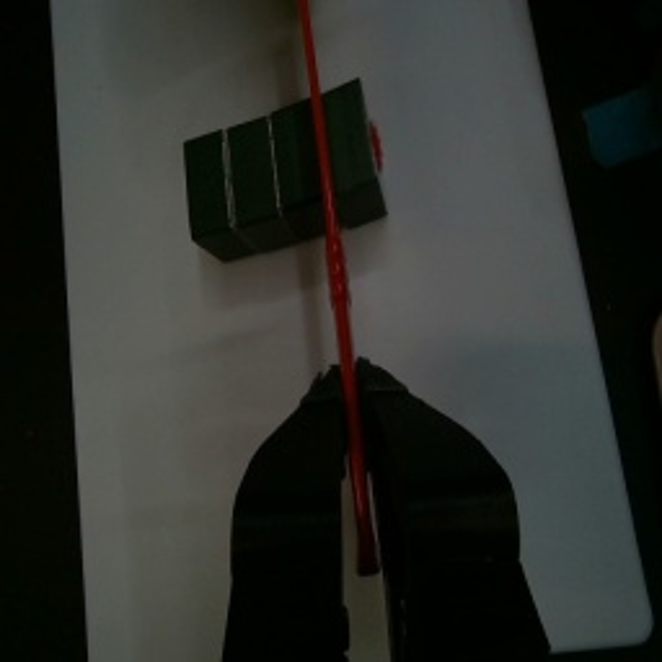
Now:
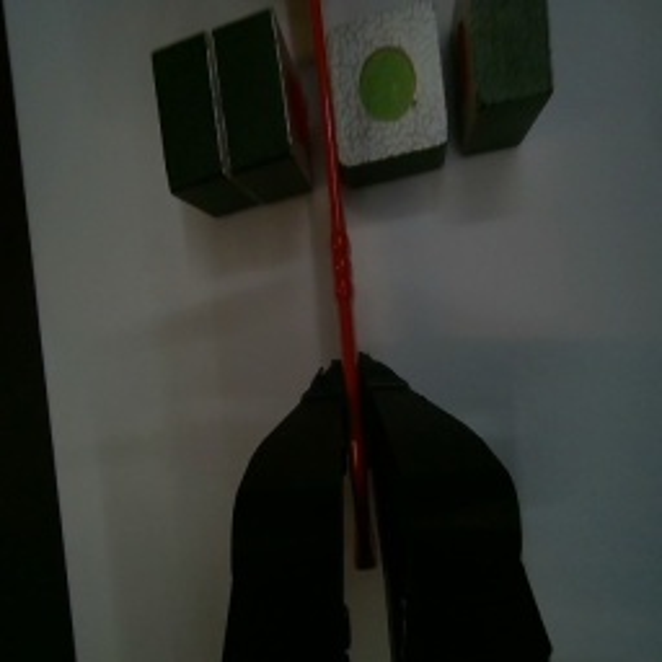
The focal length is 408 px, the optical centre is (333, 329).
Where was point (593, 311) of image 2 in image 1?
[484, 324]
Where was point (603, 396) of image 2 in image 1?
[497, 388]
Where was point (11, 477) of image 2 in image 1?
[34, 493]
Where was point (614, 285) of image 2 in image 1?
[498, 303]
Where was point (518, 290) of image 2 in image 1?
[428, 312]
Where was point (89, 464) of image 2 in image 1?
[99, 476]
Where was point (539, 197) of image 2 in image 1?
[439, 243]
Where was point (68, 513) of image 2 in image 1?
[80, 519]
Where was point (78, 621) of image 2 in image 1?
[85, 614]
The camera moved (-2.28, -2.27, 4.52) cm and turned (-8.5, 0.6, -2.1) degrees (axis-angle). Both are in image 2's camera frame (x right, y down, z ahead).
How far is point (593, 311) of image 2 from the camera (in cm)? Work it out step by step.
In image 1: (484, 324)
Lens distortion: small
Corrected for the turn = (484, 324) rotated by (8.5, -0.6, 2.1) degrees = (482, 269)
Disparity in x = 482 − 593 = -111 px
Pixels from centre = 482 − 333 = 149 px
Depth = (focal length × move right − pixels from centre × move ahead) ÷ disparity = (408 × (-2.28) − 149 × 4.52) ÷ (-111) = (-930.24 − 673.48) ÷ (-111) = -1603.72 ÷ (-111) = 14.4 cm
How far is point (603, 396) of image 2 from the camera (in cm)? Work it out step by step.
In image 1: (497, 388)
Lens distortion: small, but non-square pixels can throw off triangulation
Depth by eye ≈ 14.2 cm
